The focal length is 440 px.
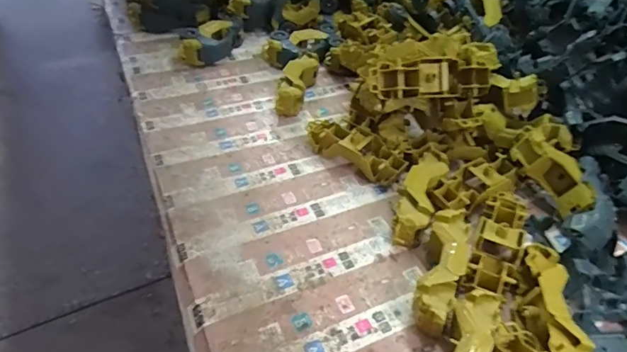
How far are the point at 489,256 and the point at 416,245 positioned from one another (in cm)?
9.8

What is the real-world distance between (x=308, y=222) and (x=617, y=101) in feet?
1.641

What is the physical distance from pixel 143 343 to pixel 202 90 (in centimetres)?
77.1

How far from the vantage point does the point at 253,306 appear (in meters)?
0.527

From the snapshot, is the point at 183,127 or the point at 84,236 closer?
the point at 183,127

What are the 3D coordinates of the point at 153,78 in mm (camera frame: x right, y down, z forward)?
(-328, -202, 929)

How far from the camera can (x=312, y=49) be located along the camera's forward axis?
94.8 centimetres

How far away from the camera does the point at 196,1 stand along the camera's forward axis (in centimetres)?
105.9

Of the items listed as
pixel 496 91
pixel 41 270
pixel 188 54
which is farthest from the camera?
pixel 41 270

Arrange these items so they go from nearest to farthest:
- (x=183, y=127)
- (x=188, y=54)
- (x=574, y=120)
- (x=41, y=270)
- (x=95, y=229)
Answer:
(x=574, y=120) < (x=183, y=127) < (x=188, y=54) < (x=41, y=270) < (x=95, y=229)

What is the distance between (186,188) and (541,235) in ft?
1.713

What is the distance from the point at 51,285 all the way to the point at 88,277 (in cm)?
10.5

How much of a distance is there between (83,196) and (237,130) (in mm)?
1280

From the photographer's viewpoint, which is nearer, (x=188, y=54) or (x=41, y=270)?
(x=188, y=54)

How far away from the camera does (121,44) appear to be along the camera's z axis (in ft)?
3.461

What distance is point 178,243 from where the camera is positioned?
23.64 inches

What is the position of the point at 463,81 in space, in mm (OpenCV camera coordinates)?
(227, -142, 634)

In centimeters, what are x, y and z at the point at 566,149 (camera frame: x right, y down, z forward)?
(38.5, -4.0, 62.9)

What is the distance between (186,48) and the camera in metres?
0.923

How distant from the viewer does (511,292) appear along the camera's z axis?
516 millimetres

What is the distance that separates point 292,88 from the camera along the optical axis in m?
0.787

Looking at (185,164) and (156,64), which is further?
(156,64)

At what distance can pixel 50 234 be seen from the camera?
1637mm
